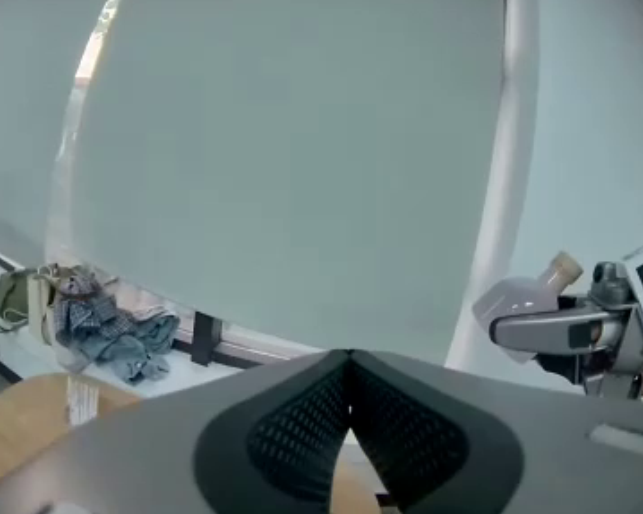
Q1. What's the depth of the spot at (514, 235) in this frame? Give it in cm. Digits only.
A1. 70

Q2. So how far is the spot at (582, 341) from the spot at (262, 289)? Give it in cm. Digits only.
A2. 87

Q3. Between the spot at (222, 15) and the spot at (514, 15), what's the distance? Give it in cm. Digits only.
A3. 120

